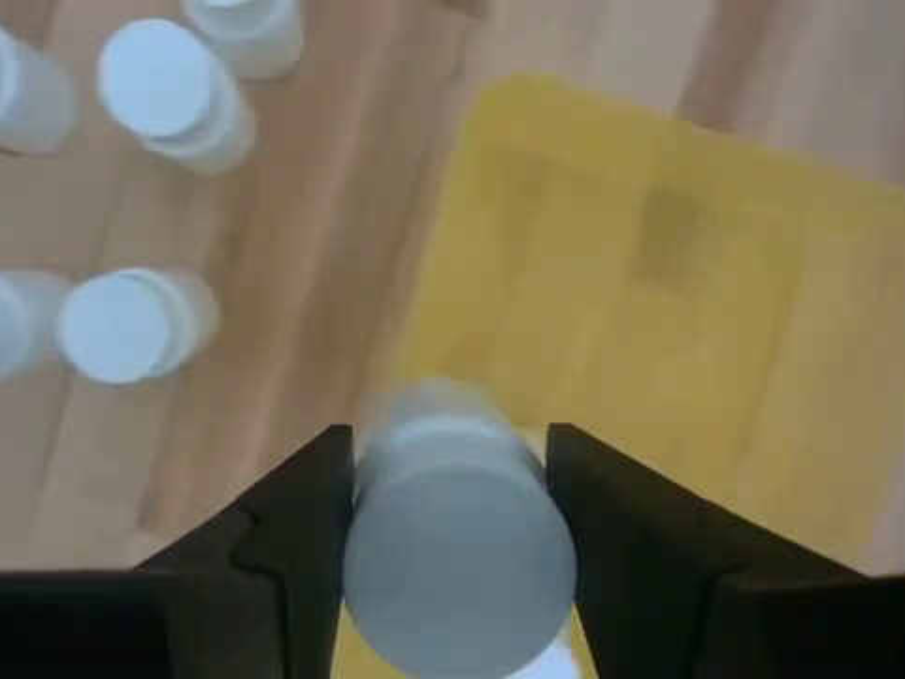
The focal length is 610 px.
The yellow basket at (713, 300) lies to the gripper's right.
The forward offset of the yellow basket at (713, 300) from the gripper's fingertips along the gripper's axis is 17.5cm.
The gap between the jaw tips and the white pill bottle at (459, 538) is about 2.4cm.
